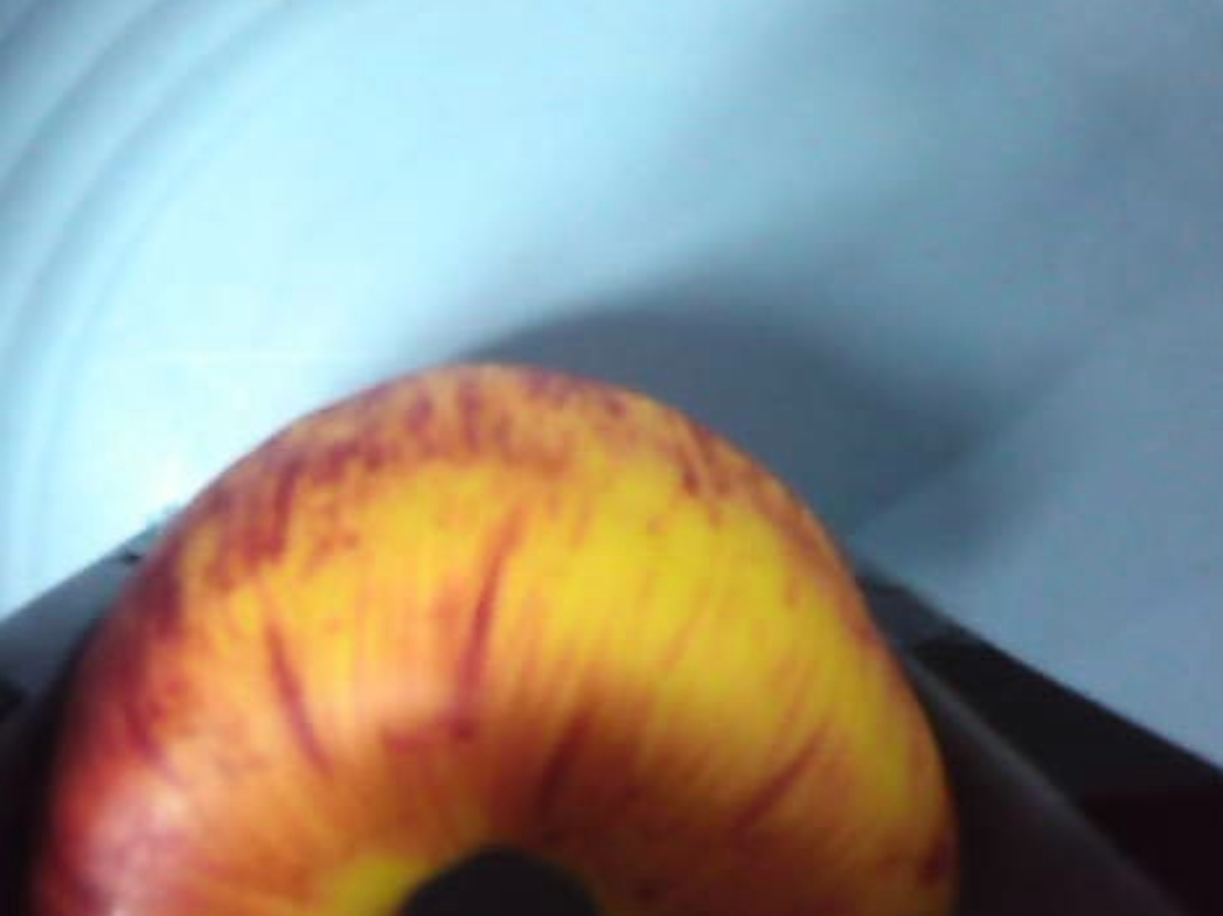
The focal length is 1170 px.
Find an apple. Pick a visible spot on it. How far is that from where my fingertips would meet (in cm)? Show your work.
Where the fingertips would meet: pixel (478, 549), depth ≈ 13.4 cm
Apple: pixel (496, 651), depth ≈ 7.1 cm
Forward = object depth - fingertip depth = 7.1 - 13.4 = -6.3 cm
Right of the fingertips ≈ 0.1 cm
Down from the fingertips ≈ -0.6 cm
Distance = √(forward² + right² + down²) = √((-6.3)² + 0.1² + (-0.6)²) = 6.3 cm
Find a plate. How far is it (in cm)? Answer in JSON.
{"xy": [804, 71], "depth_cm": 12.4}
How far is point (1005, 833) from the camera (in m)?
0.086
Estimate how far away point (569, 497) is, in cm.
7.7
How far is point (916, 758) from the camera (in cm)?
7.9
